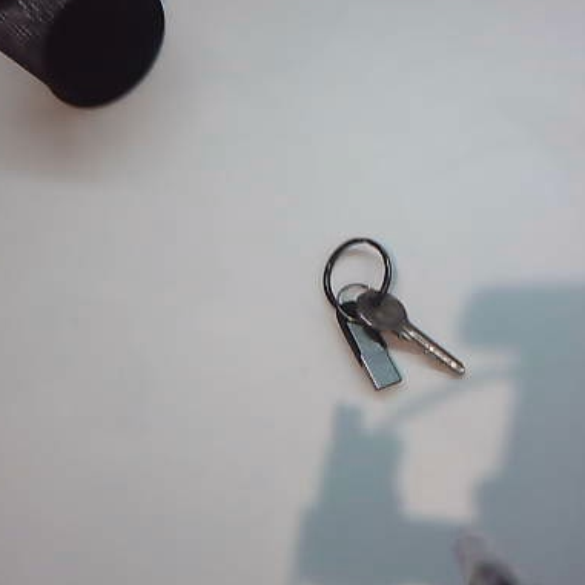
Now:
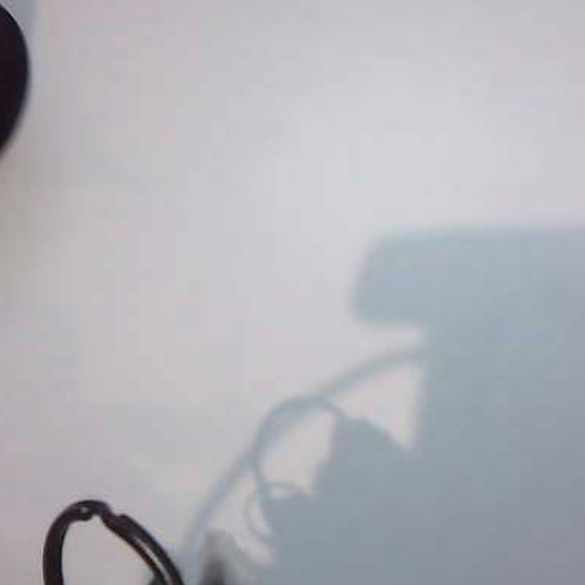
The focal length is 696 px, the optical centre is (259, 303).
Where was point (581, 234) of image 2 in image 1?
[521, 65]
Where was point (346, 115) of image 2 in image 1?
[376, 16]
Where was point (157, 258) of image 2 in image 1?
[260, 119]
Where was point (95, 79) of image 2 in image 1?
[211, 14]
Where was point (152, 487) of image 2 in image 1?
[267, 254]
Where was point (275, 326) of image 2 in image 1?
[339, 147]
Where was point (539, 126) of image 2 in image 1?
[494, 7]
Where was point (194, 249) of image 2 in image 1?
[284, 110]
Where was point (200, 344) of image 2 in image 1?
[292, 166]
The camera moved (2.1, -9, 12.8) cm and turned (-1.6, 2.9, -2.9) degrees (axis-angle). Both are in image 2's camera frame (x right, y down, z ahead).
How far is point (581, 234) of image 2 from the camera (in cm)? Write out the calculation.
Same point in image 1: (521, 65)
Lens distortion: small
Corrected for the turn = (521, 65) rotated by (1.6, -2.9, 2.9) degrees = (496, 60)
Disparity in y = 60 - 234 = -174 px
Pixels from centre = 60 - 303 = -243 px
Depth = (focal length * move down - pixels from centre * move ahead) / disparity = (696 * (-9) - (-243) * 12.8) / (-174) = (-6264 - (-3110.4)) / (-174) = -3153.6 / (-174) = 18.1 cm
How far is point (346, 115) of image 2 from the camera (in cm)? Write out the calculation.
Same point in image 1: (376, 16)
Lens distortion: small
Corrected for the turn = (376, 16) rotated by (1.6, -2.9, 2.9) degrees = (356, 1)
Disparity in y = 1 - 115 = -114 px
Pixels from centre = 1 - 303 = -302 px
Depth = (focal length * move down - pixels from centre * move ahead) / disparity = (696 * (-9) - (-302) * 12.8) / (-114) = (-6264 - (-3865.6)) / (-114) = -2398.4 / (-114) = 21.0 cm
